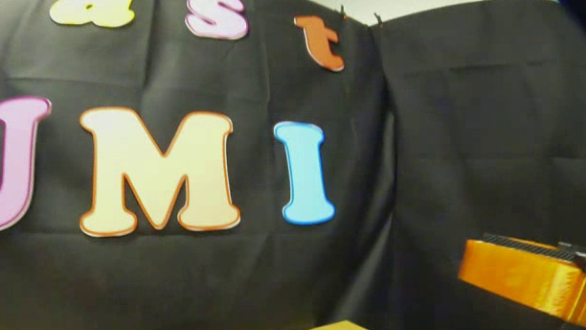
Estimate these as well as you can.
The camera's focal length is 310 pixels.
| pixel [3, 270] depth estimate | 13.5 in. |
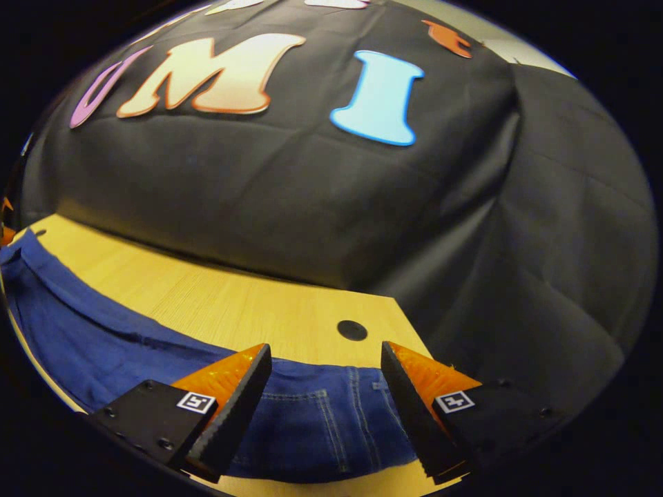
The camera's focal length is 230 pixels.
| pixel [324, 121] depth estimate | 13.1 in. |
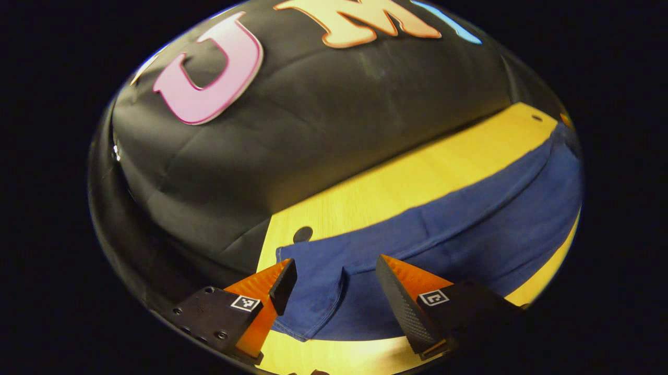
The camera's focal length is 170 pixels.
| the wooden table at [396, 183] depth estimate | 13.4 in. |
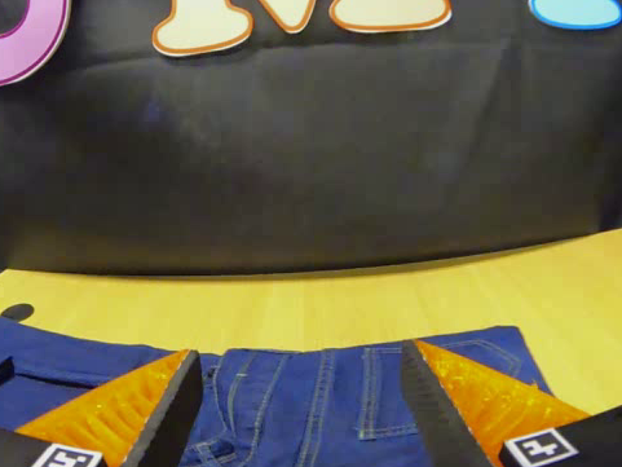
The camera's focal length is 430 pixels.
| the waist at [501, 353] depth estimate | 13.6 in. |
